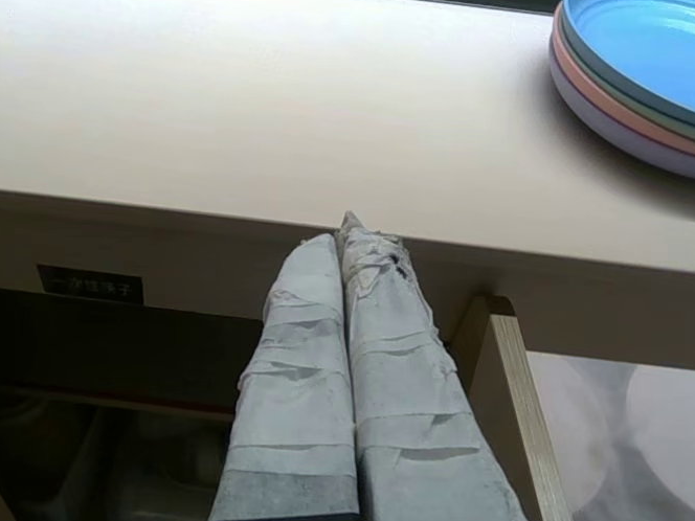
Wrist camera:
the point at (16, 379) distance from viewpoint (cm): 73.1
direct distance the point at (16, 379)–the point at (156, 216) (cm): 48.5
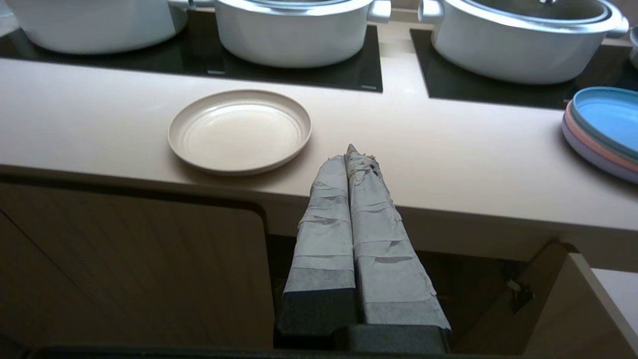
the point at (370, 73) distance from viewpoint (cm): 63.2
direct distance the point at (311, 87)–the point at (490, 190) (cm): 34.4
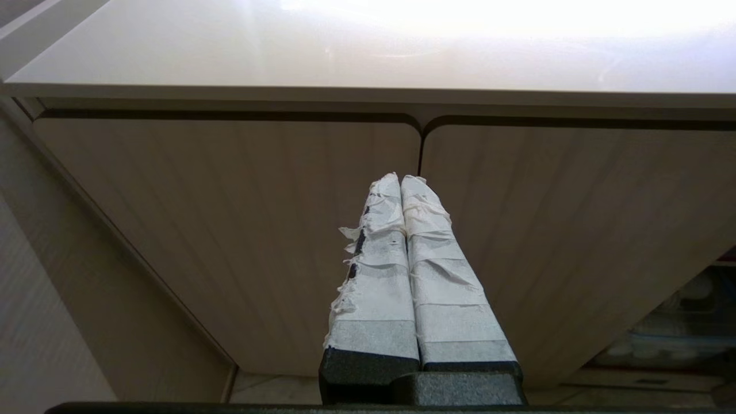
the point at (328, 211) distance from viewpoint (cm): 47.3
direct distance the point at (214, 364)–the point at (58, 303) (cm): 52.6
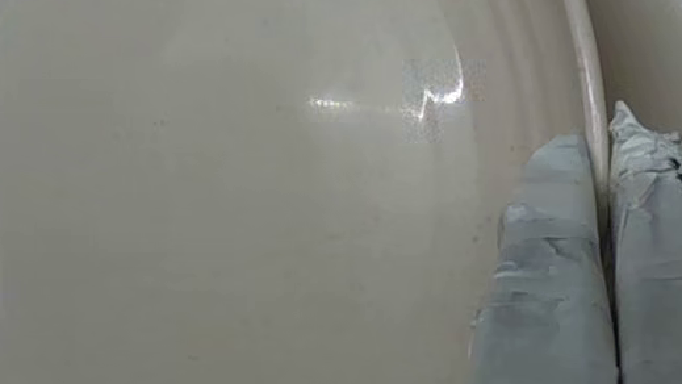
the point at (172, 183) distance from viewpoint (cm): 19.5
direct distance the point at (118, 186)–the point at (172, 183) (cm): 1.4
